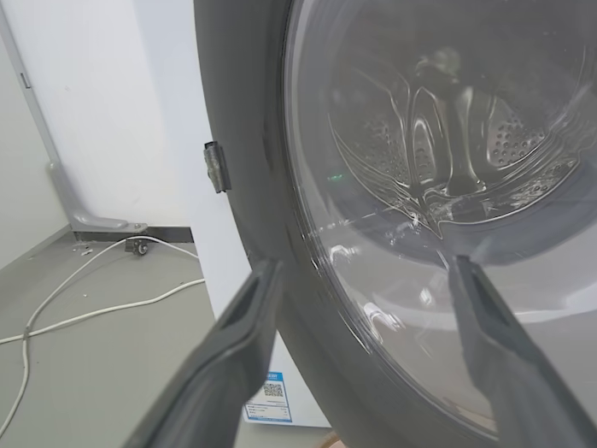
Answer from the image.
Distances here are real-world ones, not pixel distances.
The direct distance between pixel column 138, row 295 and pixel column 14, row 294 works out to 328 millimetres.
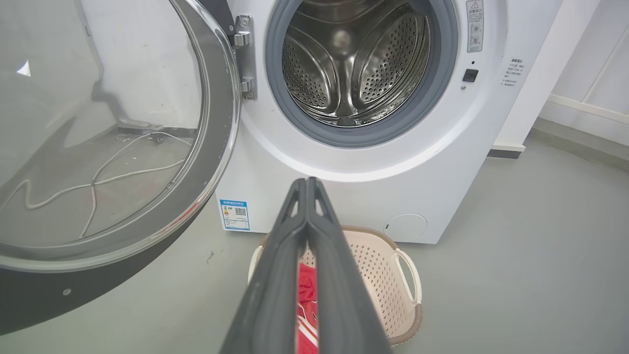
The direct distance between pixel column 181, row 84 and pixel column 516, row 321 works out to 835 millimetres.
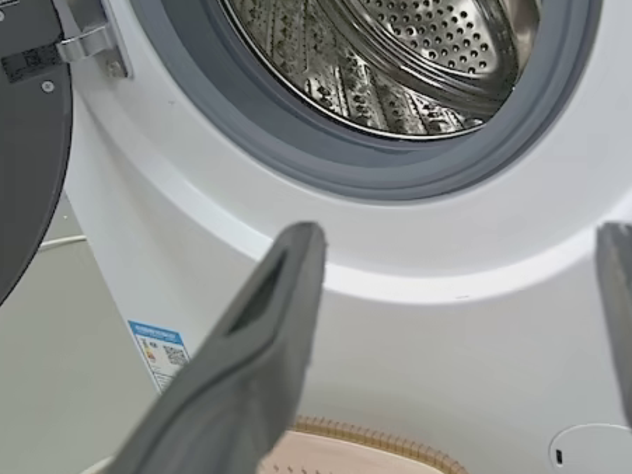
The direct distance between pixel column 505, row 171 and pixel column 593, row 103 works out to 80 millimetres.
